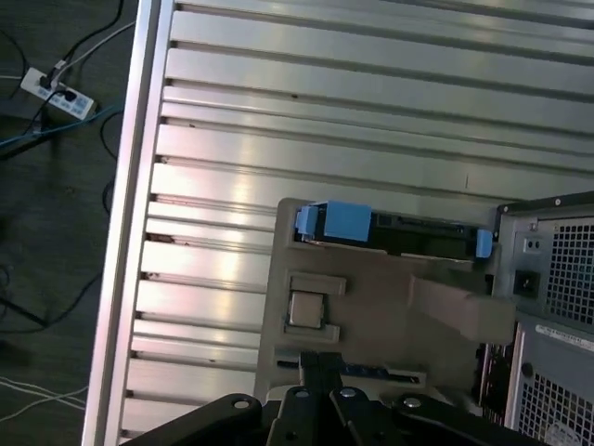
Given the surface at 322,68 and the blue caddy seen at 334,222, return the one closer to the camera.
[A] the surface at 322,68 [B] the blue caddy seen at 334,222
[B] the blue caddy seen at 334,222
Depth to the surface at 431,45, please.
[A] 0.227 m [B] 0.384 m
[B] 0.384 m
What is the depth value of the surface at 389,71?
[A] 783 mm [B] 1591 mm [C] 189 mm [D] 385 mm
[D] 385 mm
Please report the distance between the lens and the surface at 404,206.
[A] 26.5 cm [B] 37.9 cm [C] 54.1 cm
[B] 37.9 cm
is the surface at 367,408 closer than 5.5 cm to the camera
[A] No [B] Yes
[A] No
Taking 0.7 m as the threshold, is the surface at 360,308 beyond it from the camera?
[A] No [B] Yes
[A] No
